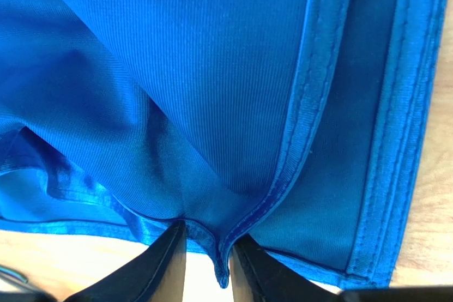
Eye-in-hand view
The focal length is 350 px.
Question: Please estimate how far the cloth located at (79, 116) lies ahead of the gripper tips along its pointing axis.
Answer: 17 mm.

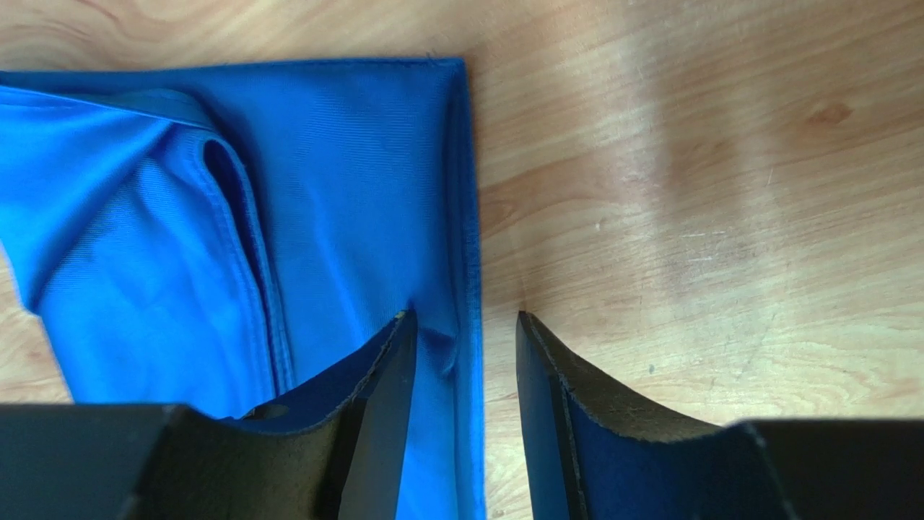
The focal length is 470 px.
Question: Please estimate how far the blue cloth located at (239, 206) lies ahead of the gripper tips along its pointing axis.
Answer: 26 mm.

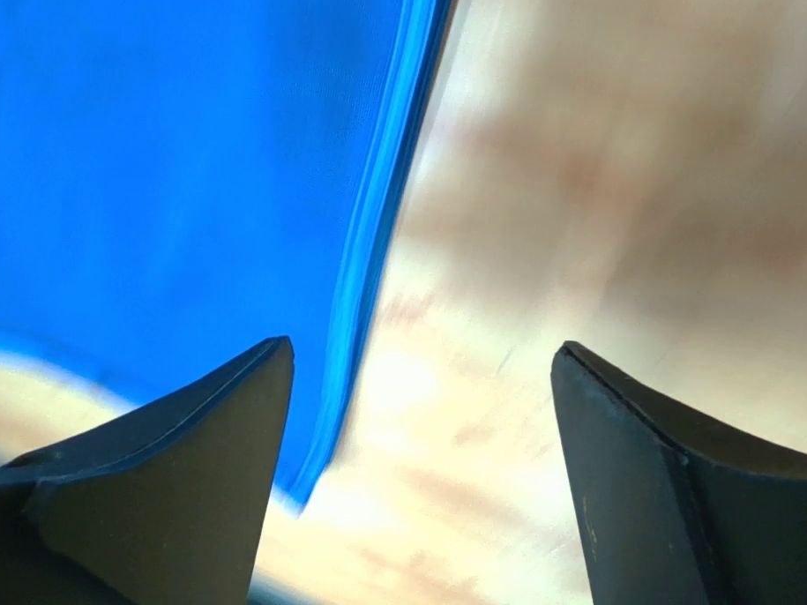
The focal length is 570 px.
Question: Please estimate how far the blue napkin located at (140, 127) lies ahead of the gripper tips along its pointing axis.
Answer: 79 mm.

